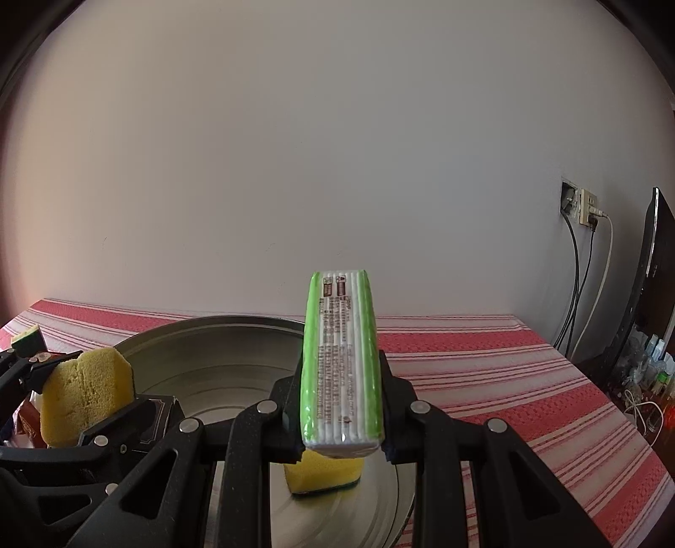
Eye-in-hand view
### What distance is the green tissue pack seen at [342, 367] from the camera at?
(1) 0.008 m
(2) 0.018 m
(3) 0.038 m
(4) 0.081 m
(4) 0.081 m

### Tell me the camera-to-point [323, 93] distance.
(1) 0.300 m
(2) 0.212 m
(1) 0.300 m

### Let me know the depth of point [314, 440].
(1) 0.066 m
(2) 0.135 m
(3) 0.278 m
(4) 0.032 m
(1) 0.066 m

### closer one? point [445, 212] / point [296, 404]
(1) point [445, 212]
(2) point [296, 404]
(2) point [296, 404]

